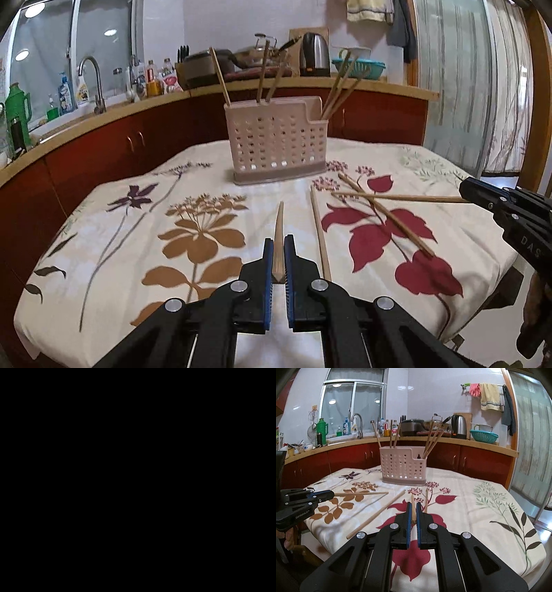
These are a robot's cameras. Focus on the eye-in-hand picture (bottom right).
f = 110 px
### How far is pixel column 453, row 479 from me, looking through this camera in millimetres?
Approximately 481 mm

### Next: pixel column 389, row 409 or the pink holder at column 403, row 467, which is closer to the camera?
The pink holder at column 403, row 467

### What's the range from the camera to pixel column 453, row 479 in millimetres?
Approximately 481 mm

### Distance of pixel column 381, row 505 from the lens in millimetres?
Approximately 293 mm

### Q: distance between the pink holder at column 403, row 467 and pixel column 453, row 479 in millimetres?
Approximately 244 mm

